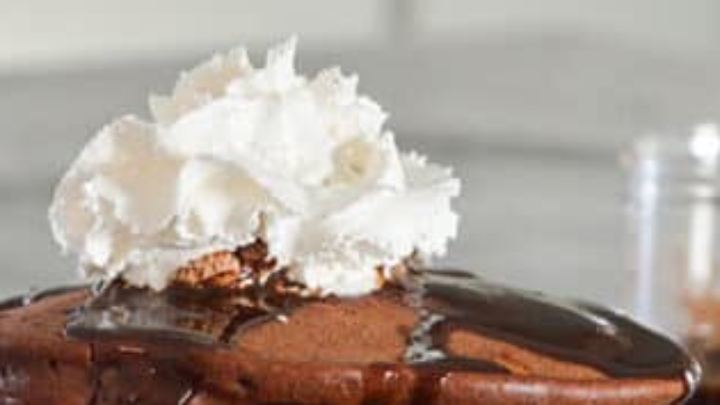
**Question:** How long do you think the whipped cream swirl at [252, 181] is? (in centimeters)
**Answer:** 6.0 centimeters.

